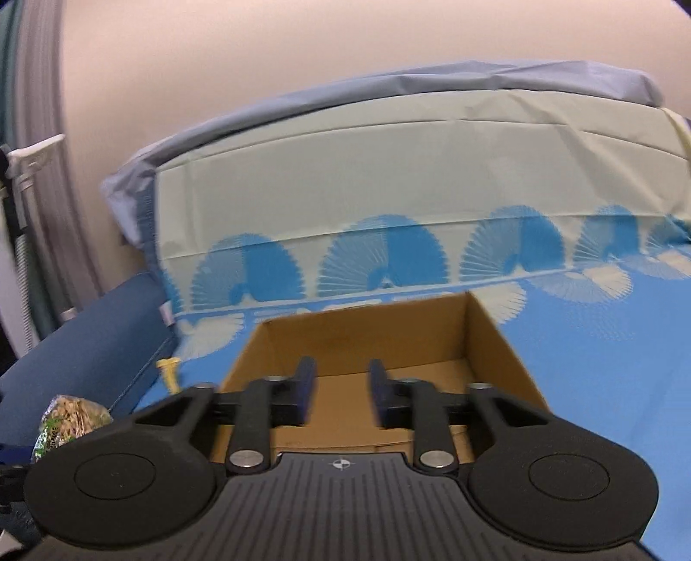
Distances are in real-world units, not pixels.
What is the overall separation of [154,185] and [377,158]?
53.4cm

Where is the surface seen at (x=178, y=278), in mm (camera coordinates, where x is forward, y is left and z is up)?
(684, 385, 26)

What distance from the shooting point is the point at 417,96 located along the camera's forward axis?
602 mm

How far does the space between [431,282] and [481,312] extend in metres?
0.326

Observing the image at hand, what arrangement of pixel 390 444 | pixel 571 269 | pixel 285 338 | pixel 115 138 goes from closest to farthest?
pixel 390 444 < pixel 285 338 < pixel 571 269 < pixel 115 138

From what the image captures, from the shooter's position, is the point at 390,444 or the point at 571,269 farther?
the point at 571,269

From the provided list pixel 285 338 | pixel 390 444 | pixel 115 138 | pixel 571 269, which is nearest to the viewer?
pixel 390 444

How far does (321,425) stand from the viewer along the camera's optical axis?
368mm

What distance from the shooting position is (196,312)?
2.325 ft

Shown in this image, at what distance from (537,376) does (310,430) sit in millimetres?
314

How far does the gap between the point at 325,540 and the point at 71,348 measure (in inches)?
22.86

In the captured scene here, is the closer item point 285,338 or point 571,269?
point 285,338

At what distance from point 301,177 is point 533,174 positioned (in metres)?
0.516

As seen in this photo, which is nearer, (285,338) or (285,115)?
(285,338)

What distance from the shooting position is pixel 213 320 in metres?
0.704

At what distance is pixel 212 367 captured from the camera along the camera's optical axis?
575 millimetres

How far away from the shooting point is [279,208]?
2.151 ft

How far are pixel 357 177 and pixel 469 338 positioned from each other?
40.3 cm

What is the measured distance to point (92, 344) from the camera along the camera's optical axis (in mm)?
432

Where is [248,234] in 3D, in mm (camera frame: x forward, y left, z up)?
(669, 204, 118)

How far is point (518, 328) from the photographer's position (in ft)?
1.598

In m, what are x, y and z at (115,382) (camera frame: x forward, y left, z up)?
(0.453, 0.405, -0.166)

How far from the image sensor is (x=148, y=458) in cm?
5.0
